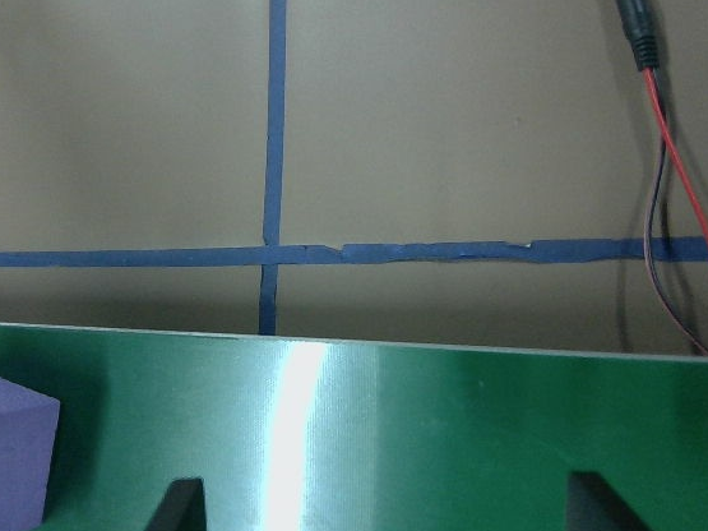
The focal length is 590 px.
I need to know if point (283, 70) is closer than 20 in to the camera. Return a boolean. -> true
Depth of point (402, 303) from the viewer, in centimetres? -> around 28.4 cm
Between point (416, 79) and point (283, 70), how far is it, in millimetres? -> around 77 mm
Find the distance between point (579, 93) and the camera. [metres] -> around 0.261 m
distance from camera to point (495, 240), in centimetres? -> around 26.9 cm
